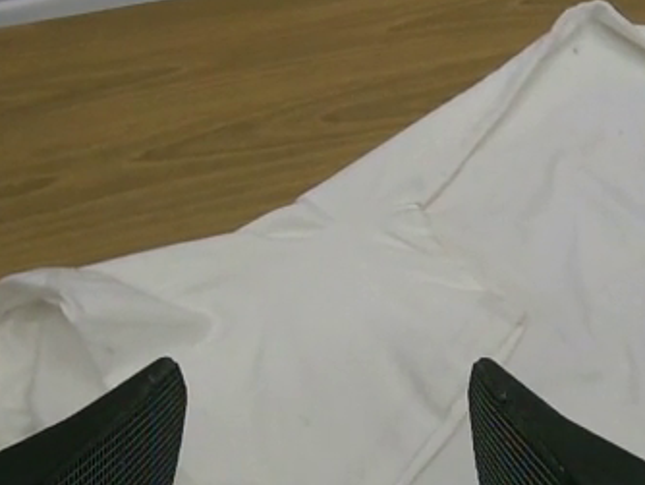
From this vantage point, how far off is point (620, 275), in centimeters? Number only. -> 41.9
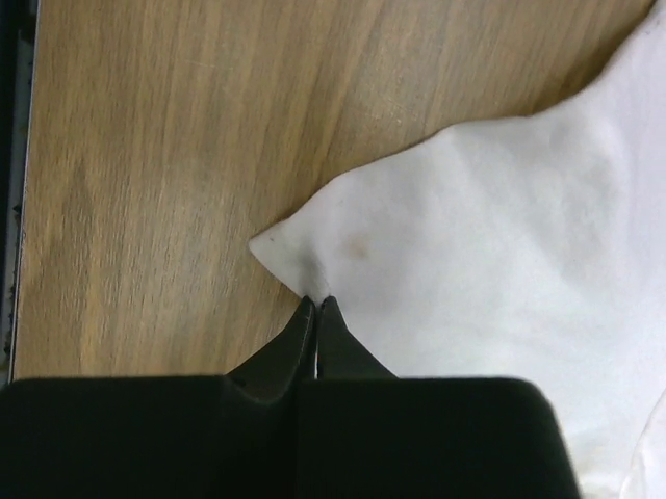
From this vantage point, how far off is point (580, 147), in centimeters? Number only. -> 13.1
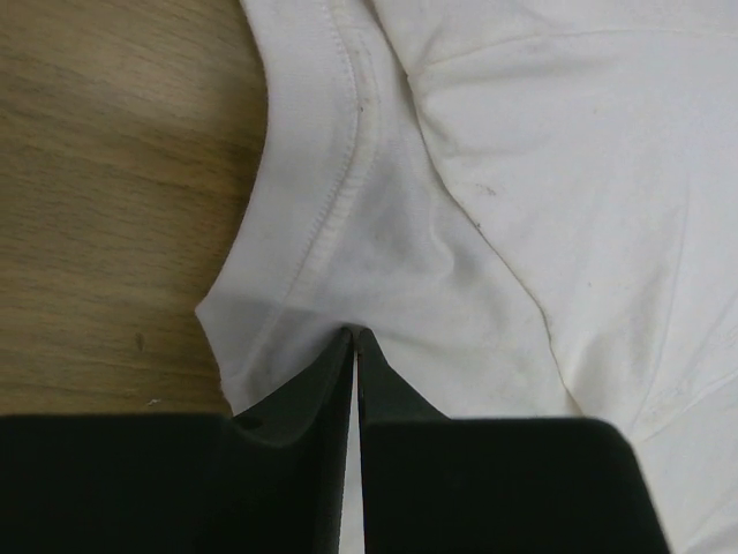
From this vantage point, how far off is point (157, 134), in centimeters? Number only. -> 12.1
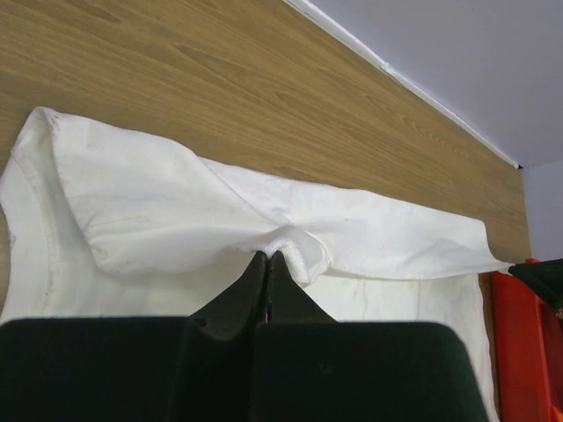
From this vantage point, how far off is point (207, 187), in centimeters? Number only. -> 31.5
